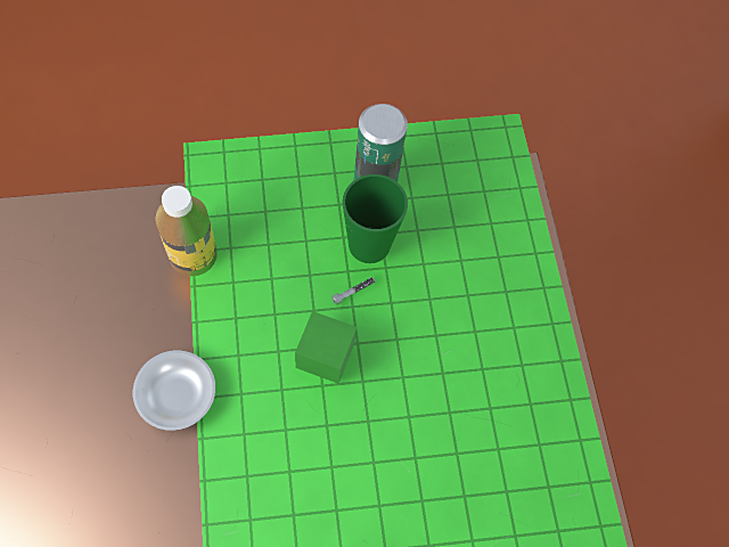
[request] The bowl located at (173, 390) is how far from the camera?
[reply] 901 mm.
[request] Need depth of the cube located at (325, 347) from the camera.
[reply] 882 mm.
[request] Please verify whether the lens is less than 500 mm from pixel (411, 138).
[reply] No.
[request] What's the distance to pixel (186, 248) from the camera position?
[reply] 897 mm.
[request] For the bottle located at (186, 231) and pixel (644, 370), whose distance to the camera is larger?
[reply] Pixel (644, 370).
